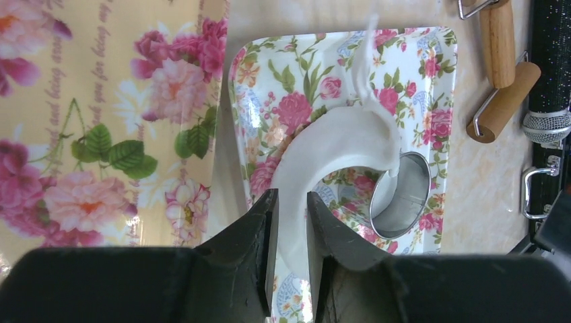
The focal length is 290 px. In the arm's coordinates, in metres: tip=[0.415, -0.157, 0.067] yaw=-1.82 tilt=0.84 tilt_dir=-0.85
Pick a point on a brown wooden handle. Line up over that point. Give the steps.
Brown wooden handle: pixel (504, 104)
Where the gripper would land: (251, 178)
Error right in the image ~ 0.285 m
Error up in the image ~ 0.046 m
Image right, in the arm's axes = (cos(yaw), sin(yaw)) = (cos(-1.82), sin(-1.82)) = (-0.247, -0.969)
Image up, in the arm's axes = (-sin(yaw), cos(yaw)) = (0.969, -0.247)
Move = error right * image right + error up * image up = 0.285 * (-0.247, -0.969) + 0.046 * (0.969, -0.247) = (-0.026, -0.288) m
New position = tip + move = (0.415, -0.157) + (-0.026, -0.288) = (0.389, -0.445) m
Distance to move = sqrt((-0.026)**2 + (-0.288)**2) = 0.289 m
Lined up to begin with (within 0.02 m)? 0.289 >= 0.02, so no
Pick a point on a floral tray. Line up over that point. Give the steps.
Floral tray: pixel (290, 77)
Where the gripper would land: (251, 178)
Error right in the image ~ 0.028 m
Error up in the image ~ 0.064 m
Image right, in the arm's axes = (cos(yaw), sin(yaw)) = (cos(-1.82), sin(-1.82)) = (-0.247, -0.969)
Image up, in the arm's axes = (-sin(yaw), cos(yaw)) = (0.969, -0.247)
Move = error right * image right + error up * image up = 0.028 * (-0.247, -0.969) + 0.064 * (0.969, -0.247) = (0.055, -0.043) m
New position = tip + move = (0.415, -0.157) + (0.055, -0.043) = (0.470, -0.200) m
Distance to move = sqrt(0.055**2 + (-0.043)**2) = 0.070 m
Lined up to begin with (within 0.02 m)? 0.070 >= 0.02, so no
